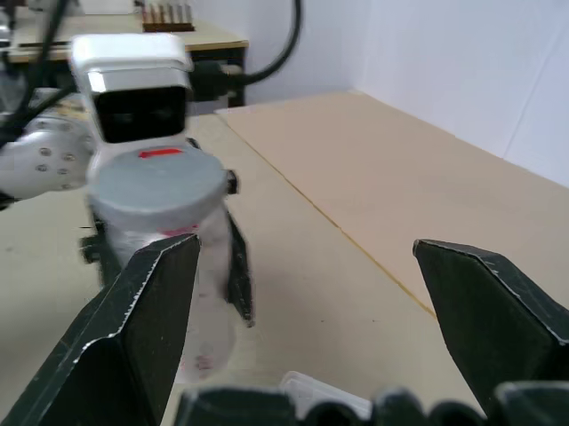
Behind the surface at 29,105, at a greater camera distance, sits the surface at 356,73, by 692 millimetres.
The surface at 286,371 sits 282 millimetres from the camera.
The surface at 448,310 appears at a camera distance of 86 millimetres.
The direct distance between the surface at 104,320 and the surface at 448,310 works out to 76 millimetres.
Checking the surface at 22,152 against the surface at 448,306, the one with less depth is the surface at 448,306.
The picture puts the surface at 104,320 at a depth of 59 millimetres.
